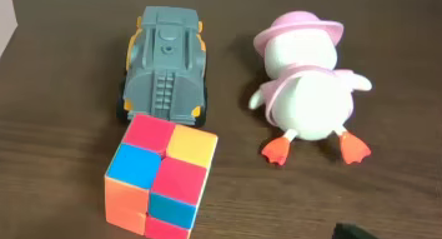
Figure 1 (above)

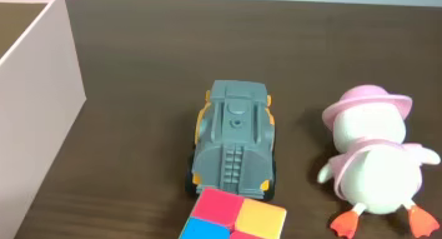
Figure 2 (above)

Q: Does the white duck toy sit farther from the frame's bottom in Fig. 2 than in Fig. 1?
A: no
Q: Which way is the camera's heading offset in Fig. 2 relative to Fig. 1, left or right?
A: left
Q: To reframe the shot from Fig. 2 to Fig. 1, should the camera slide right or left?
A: right
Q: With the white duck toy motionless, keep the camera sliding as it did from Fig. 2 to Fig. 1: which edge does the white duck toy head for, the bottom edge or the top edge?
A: the top edge
